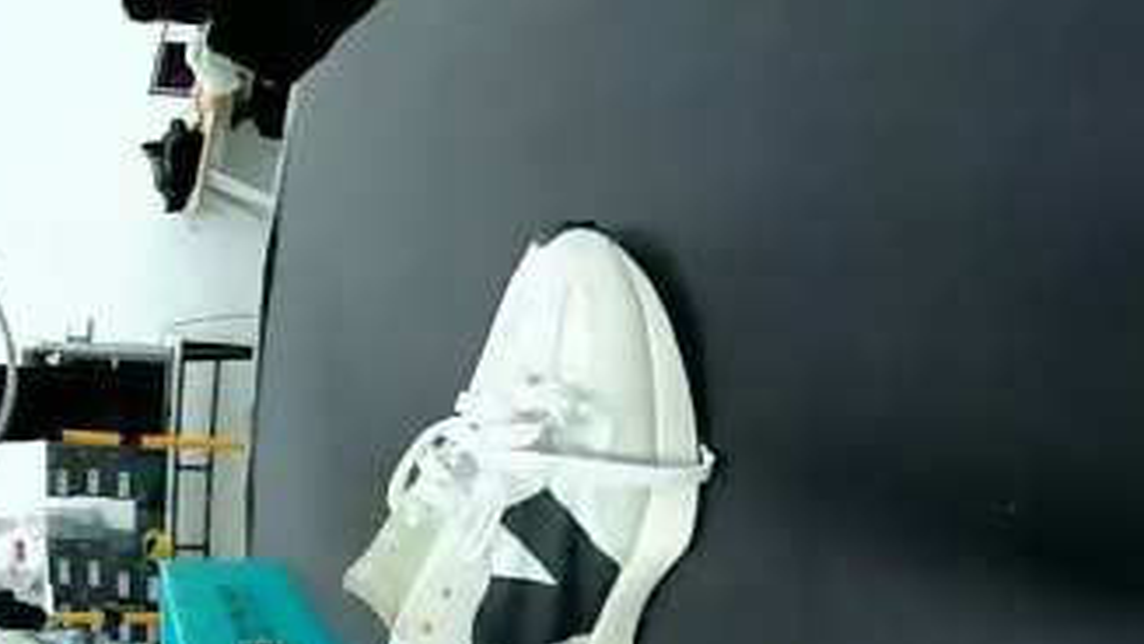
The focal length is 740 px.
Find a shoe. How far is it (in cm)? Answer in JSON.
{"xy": [516, 565], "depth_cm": 29.0}
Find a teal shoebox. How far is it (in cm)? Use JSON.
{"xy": [236, 617], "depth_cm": 72.2}
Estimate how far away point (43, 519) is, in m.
2.721
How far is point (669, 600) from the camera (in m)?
0.314
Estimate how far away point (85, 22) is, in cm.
258.4
